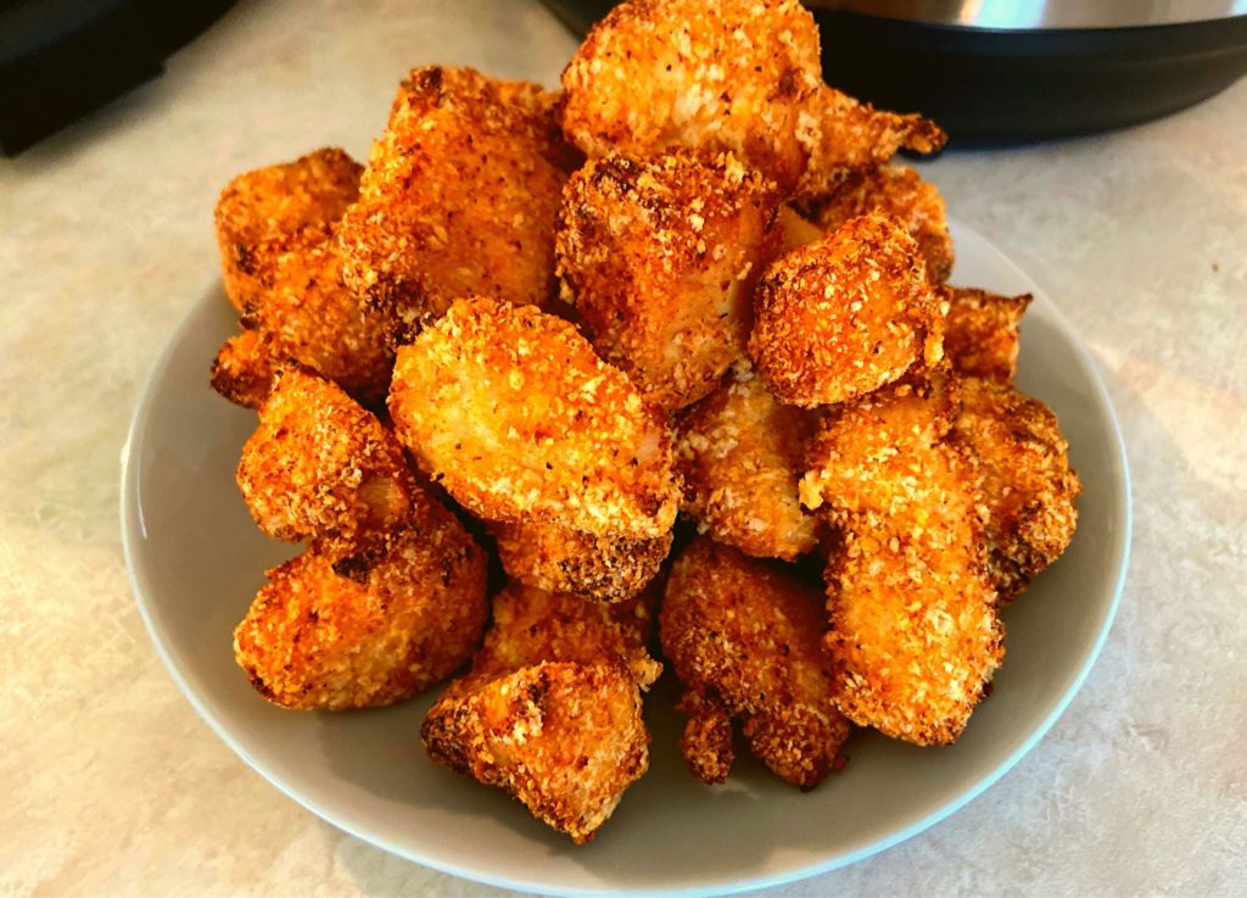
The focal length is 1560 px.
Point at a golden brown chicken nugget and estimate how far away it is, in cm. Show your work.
Location: (904, 563)
Edges: (887, 388), (922, 742)
Size in the image = sqrt((922 - 887)^2 + (742 - 388)^2) = 356 px
Physical size ≈ 6.3 cm
Depth = focal length * physical size / size in the image = 1560 * 6.3 / 356 = 27.6 cm
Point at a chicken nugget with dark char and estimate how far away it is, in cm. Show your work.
Location: (531, 423)
Edges: (402, 349), (674, 508)
Size in the image = sqrt((674 - 402)^2 + (508 - 349)^2) = 315 px
Physical size ≈ 5.3 cm
Depth = focal length * physical size / size in the image = 1560 * 5.3 / 315 = 26.2 cm
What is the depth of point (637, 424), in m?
0.263
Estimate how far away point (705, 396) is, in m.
0.293
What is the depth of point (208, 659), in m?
0.280
